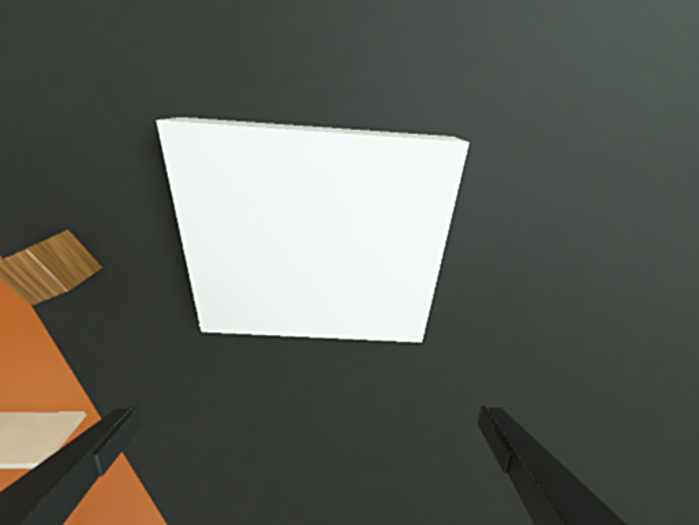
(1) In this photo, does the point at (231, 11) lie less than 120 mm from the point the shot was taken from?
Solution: no
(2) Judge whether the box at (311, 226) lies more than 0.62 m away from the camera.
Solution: no
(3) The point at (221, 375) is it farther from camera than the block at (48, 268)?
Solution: yes
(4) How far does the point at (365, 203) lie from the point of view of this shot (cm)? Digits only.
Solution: 26
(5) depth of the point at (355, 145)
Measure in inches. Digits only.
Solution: 9
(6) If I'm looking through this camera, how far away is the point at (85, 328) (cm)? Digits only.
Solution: 38
